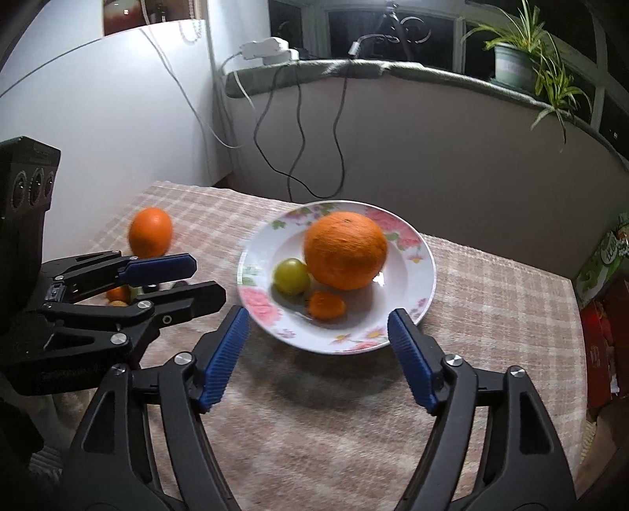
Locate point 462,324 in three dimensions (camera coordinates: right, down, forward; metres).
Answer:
(0.136, 0.072, 0.188)

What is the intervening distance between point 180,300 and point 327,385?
12.3 centimetres

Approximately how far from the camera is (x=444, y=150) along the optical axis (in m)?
0.439

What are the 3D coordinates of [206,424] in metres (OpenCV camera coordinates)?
(-0.085, 0.137, 0.136)

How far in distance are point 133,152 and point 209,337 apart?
0.543 meters

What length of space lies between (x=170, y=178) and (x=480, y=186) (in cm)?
75.3

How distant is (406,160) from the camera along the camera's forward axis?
19.45 inches

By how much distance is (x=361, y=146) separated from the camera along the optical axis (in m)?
0.519

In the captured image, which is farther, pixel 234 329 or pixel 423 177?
pixel 423 177

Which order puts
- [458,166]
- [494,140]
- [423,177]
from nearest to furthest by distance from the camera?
[494,140]
[458,166]
[423,177]

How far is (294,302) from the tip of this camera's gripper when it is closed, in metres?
0.086

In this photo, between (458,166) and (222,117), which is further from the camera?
(222,117)

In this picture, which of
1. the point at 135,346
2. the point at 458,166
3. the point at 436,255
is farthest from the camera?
the point at 458,166

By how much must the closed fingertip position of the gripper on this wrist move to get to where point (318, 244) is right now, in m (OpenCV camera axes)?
(0.001, -0.039, 0.064)

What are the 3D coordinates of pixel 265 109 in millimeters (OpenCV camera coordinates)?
(-127, -351, 534)

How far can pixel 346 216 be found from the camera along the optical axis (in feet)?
0.675

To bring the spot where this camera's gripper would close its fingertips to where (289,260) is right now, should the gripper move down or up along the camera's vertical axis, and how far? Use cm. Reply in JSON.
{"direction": "up", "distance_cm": 2.5}

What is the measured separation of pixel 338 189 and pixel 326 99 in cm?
23.9

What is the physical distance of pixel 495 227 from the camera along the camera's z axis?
19.17 inches

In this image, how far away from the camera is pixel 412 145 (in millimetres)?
465

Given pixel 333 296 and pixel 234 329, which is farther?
pixel 333 296

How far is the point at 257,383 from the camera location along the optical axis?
6.53 inches

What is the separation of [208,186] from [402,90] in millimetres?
582

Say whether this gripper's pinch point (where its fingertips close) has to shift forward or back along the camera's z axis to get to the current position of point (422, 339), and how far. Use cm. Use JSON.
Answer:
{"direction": "back", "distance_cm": 4.3}

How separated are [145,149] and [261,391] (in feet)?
1.836

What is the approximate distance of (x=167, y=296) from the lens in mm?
105

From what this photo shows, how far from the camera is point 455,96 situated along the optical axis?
1.149ft
